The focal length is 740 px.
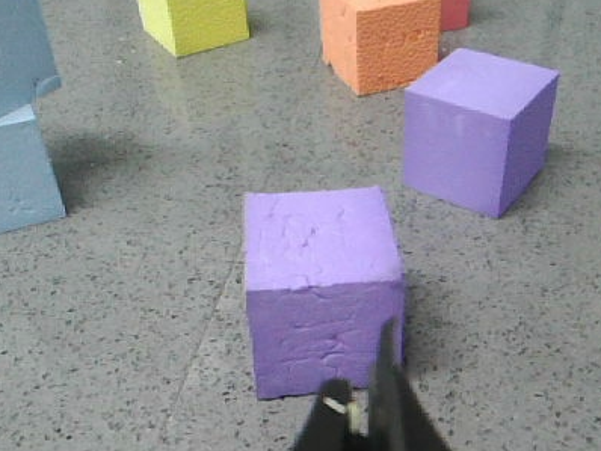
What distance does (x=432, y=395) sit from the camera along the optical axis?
0.30 metres

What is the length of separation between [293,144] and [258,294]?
202 millimetres

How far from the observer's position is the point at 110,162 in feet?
1.47

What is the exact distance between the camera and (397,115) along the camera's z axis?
1.559 feet

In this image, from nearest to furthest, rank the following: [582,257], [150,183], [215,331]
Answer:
[215,331] → [582,257] → [150,183]

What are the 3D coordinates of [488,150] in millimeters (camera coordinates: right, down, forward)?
(93, -37, 362)

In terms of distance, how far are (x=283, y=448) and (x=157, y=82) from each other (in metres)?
0.32

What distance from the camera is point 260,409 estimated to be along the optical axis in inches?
11.66

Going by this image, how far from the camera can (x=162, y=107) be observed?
1.629ft

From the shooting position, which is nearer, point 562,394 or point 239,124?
point 562,394

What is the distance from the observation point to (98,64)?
21.74 inches

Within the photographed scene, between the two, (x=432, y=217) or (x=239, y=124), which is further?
(x=239, y=124)

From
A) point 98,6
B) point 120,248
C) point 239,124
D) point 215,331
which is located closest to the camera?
point 215,331

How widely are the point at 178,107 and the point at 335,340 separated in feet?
0.86

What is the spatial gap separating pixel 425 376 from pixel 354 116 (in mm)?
217

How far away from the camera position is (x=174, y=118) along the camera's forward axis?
48.5 centimetres

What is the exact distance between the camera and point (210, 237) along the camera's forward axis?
0.39 meters

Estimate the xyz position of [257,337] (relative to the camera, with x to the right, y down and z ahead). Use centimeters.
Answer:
(-1.6, 4.2, 27.8)

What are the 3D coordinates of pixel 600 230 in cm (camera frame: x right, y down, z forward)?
(15.3, 0.2, 37.2)

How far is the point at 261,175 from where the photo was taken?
42.8 cm

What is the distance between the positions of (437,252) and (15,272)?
0.674ft

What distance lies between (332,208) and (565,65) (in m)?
0.30

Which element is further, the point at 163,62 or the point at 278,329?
the point at 163,62
